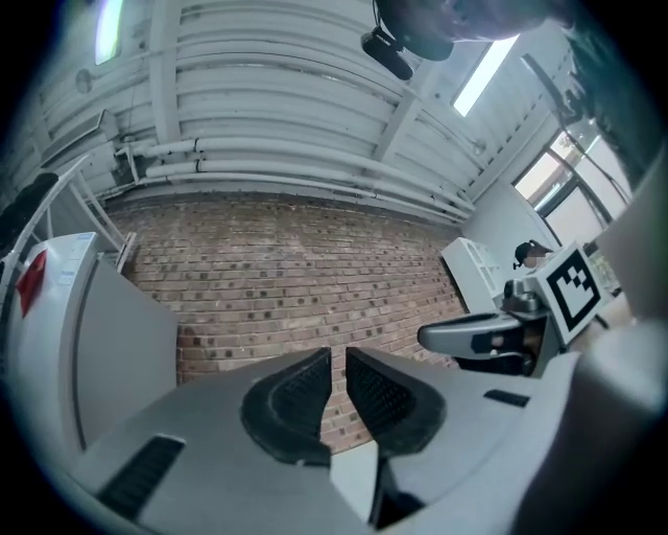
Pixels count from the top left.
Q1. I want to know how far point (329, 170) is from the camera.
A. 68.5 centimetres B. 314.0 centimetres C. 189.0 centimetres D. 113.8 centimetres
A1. D.

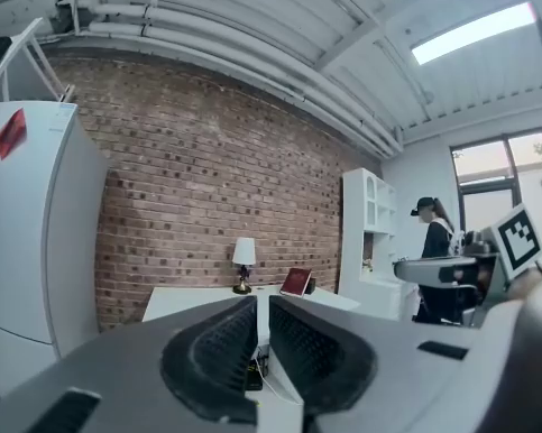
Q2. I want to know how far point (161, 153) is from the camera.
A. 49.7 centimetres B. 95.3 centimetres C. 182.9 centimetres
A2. B.

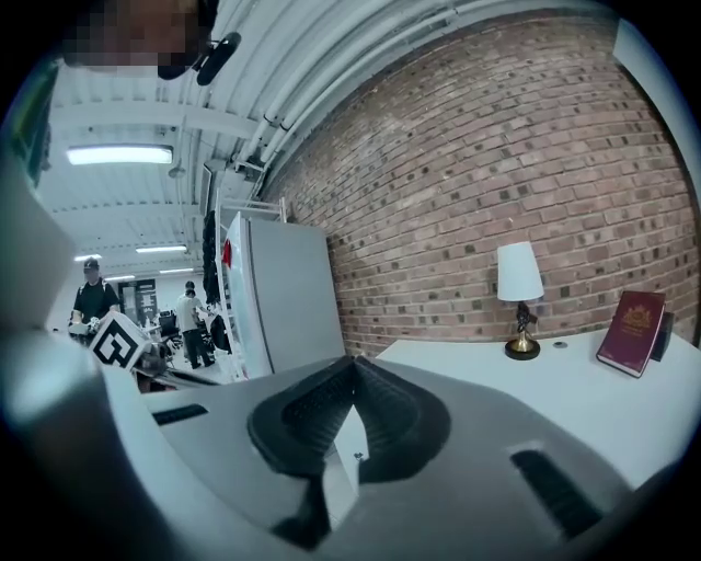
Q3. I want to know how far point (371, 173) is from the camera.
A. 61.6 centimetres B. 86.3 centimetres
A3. B.

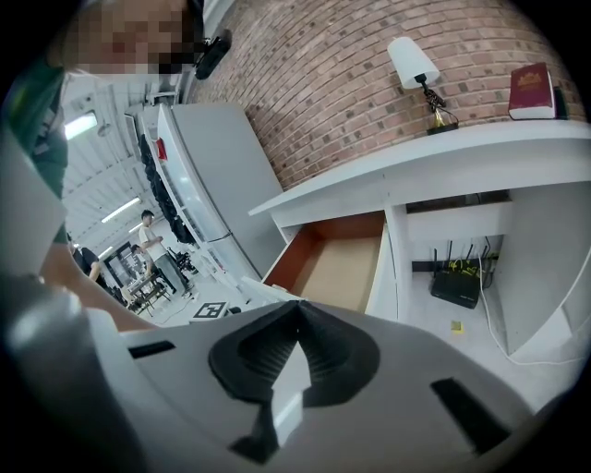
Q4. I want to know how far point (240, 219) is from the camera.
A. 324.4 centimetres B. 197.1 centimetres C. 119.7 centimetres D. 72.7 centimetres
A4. D.

